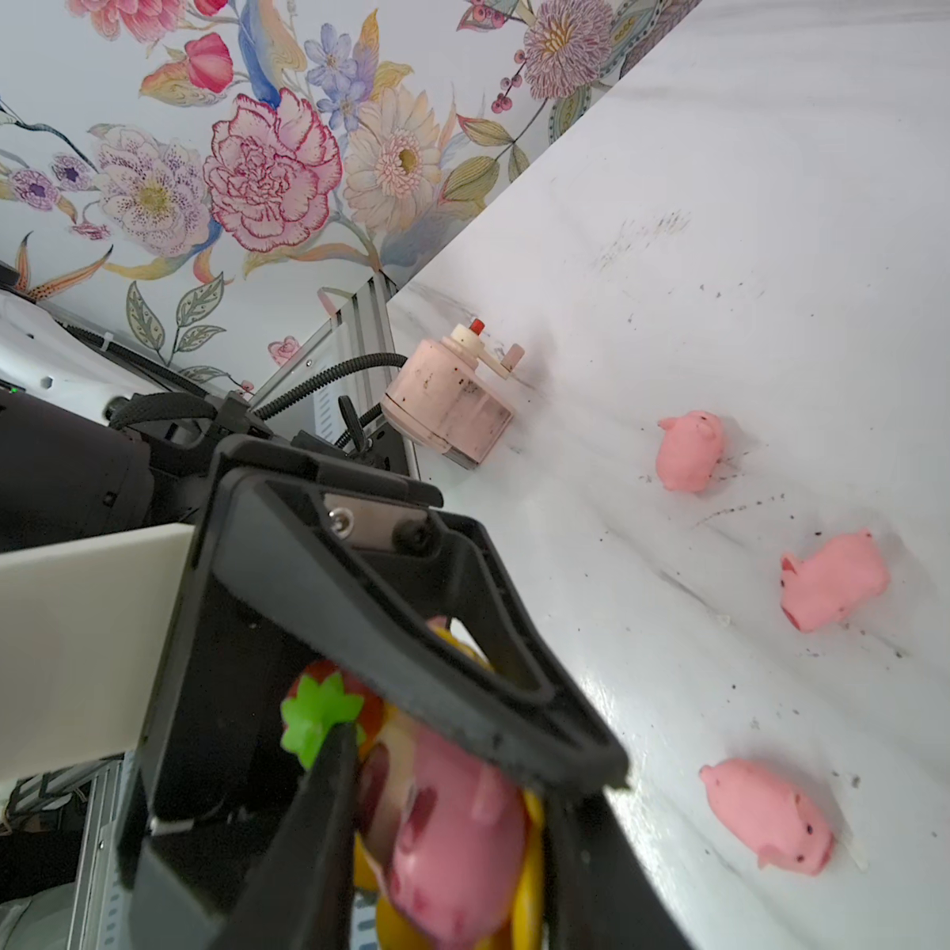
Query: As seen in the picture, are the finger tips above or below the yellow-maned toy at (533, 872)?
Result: Above
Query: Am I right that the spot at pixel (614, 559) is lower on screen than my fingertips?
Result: No
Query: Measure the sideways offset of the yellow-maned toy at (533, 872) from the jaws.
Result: Right: 0.013 meters
